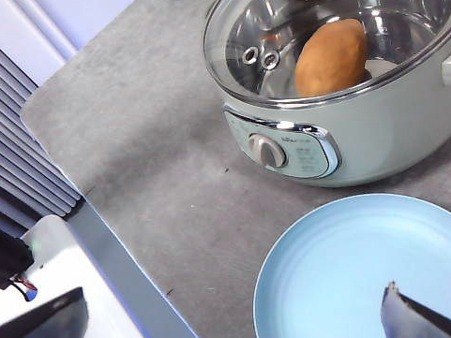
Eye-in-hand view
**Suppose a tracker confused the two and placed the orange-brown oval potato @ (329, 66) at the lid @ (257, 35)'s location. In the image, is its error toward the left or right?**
left

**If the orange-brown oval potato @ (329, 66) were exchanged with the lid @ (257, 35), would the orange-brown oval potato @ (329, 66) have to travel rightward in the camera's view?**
no

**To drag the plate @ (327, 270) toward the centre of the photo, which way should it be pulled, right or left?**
left

